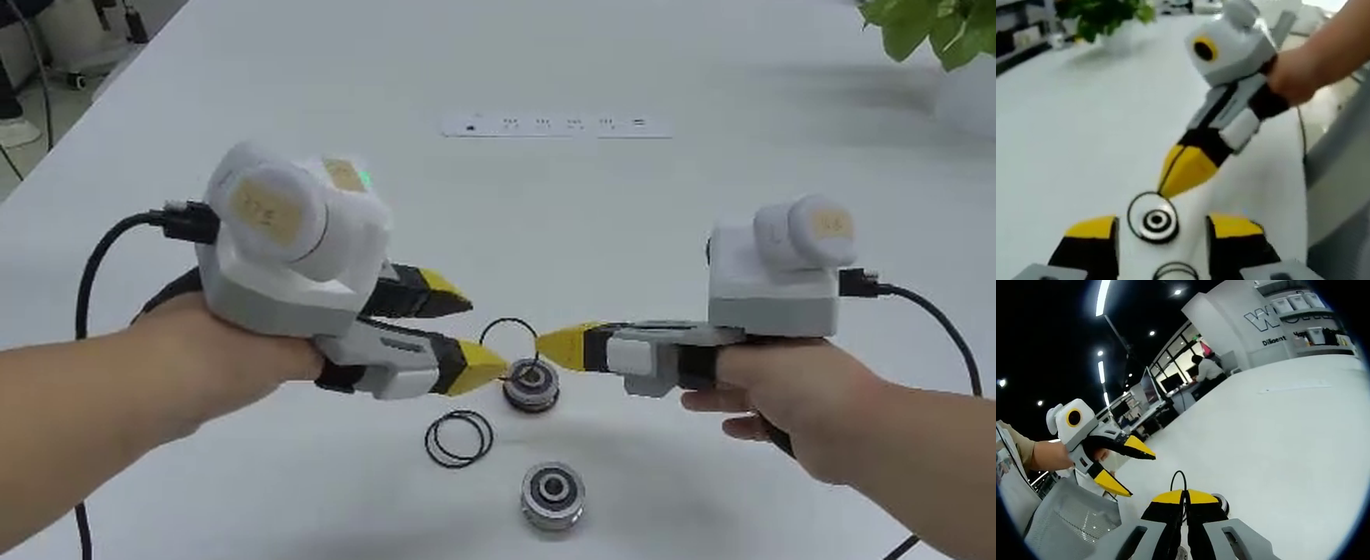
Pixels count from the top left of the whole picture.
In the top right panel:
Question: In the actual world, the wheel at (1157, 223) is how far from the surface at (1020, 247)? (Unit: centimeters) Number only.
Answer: 17.5

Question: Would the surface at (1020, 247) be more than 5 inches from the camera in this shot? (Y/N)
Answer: Y

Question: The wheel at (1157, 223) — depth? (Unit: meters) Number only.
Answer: 0.211

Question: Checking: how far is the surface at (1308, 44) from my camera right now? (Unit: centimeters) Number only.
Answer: 19.7

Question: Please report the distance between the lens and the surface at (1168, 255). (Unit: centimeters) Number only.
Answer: 20.1

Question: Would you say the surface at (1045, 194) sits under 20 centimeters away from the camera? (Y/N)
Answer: N

